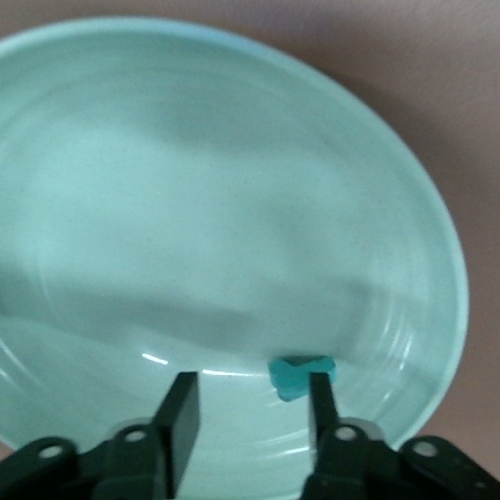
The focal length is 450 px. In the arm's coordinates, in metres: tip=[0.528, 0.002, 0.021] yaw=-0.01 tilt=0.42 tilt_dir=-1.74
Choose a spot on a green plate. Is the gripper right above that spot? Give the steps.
Green plate: at (138, 176)
Where the gripper would land: (259, 349)
Error right in the picture: about -0.039 m
Error up in the picture: about 0.076 m
Picture right, in the arm's axes = (cos(yaw), sin(yaw)) = (cos(-0.01), sin(-0.01)) = (1.000, -0.010)
Picture up, in the arm's axes = (-sin(yaw), cos(yaw)) = (0.010, 1.000)
Move = error right * picture right + error up * picture up = -0.039 * (1.000, -0.010) + 0.076 * (0.010, 1.000) = (-0.038, 0.076) m
Target = tip + move = (0.528, 0.002) + (-0.038, 0.076) = (0.490, 0.078) m
Distance to move = sqrt((-0.038)^2 + 0.076^2) = 0.085 m
Lined up (within 0.02 m)? 0.085 >= 0.02, so no
